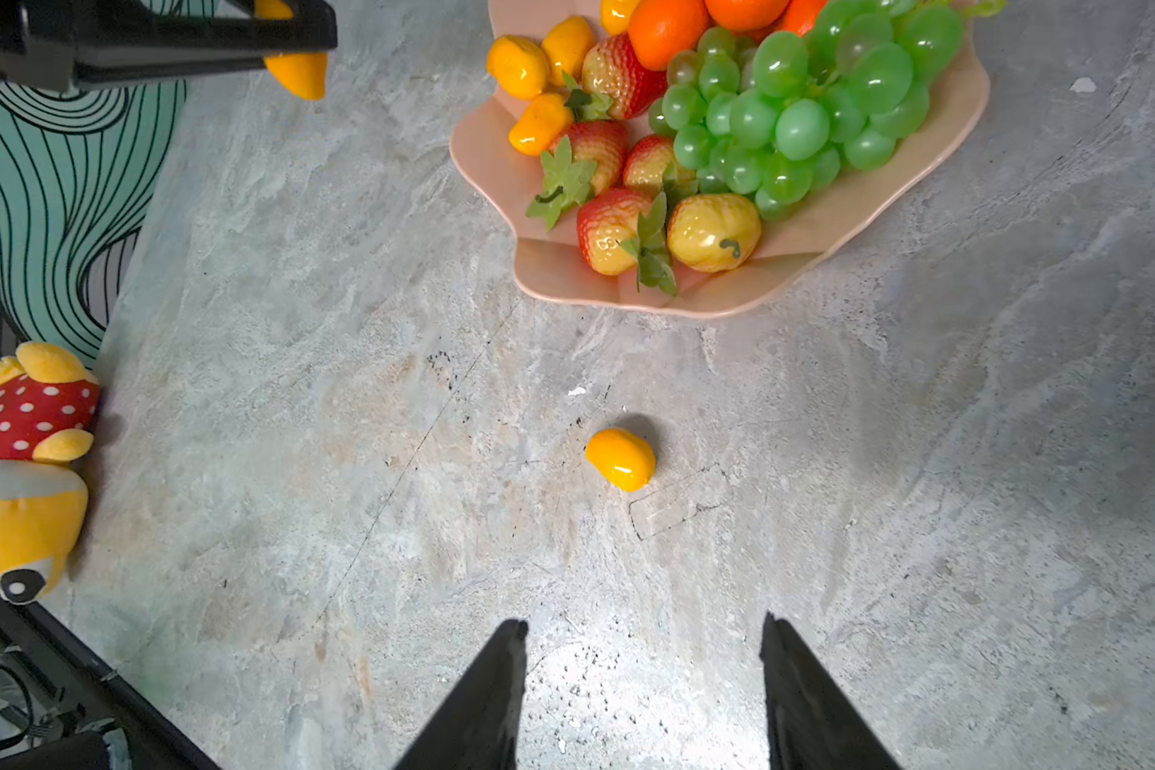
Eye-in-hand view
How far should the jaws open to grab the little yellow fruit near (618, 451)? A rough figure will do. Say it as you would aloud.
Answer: Three centimetres.
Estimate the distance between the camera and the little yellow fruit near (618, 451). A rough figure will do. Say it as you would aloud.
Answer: Twenty-four centimetres.
